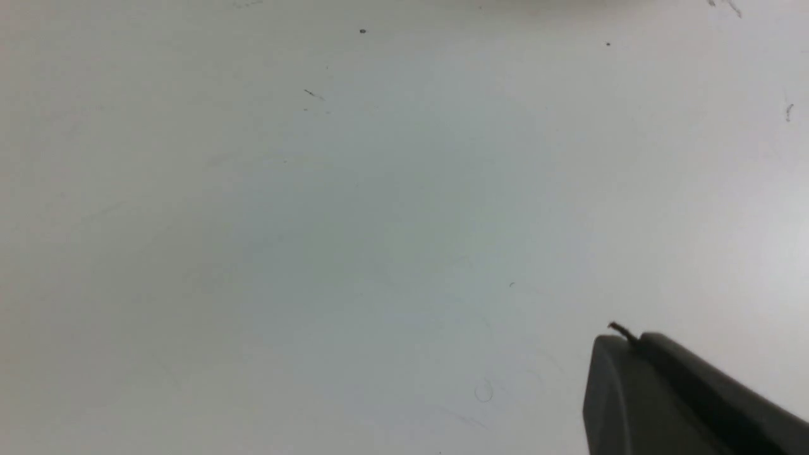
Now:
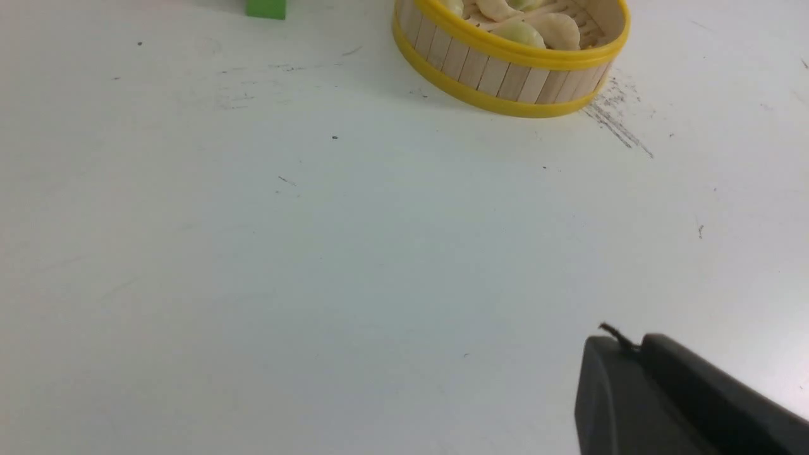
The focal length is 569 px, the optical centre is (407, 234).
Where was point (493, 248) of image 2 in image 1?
[545, 156]
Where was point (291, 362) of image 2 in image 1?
[336, 301]
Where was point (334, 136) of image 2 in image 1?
[362, 29]
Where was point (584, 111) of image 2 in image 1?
out of view
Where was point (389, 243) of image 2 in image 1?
[430, 160]
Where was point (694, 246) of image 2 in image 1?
[779, 132]
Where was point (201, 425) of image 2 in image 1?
[256, 369]
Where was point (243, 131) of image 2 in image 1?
[263, 34]
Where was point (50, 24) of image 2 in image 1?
out of view
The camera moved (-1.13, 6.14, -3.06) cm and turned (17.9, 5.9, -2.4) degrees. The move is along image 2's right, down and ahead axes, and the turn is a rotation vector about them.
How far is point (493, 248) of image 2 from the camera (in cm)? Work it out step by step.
Same point in image 1: (545, 156)
Lens distortion: small
Corrected for the turn = (545, 156) rotated by (-17.9, -5.9, 2.4) degrees = (484, 340)
Parallax in y = 340 − 248 = 92 px
Pixels from centre = 340 − 234 = 106 px
Depth = (focal length × move down − pixels from centre × move ahead) ÷ parallax = (569 × 6.14 − 106 × (-3.06)) ÷ 92 = (3493.66 − (-324.36)) ÷ 92 = 3818.02 ÷ 92 = 41.5 cm
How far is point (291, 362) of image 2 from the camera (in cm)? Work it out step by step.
Same point in image 1: (336, 301)
Lens distortion: small
Corrected for the turn = (336, 301) rotated by (-17.9, -5.9, 2.4) degrees = (258, 493)
Parallax in y = 493 − 362 = 131 px
Pixels from centre = 493 − 234 = 259 px
Depth = (focal length × move down − pixels from centre × move ahead) ÷ parallax = (569 × 6.14 − 259 × (-3.06)) ÷ 131 = (3493.66 − (-792.54)) ÷ 131 = 4286.2 ÷ 131 = 32.7 cm
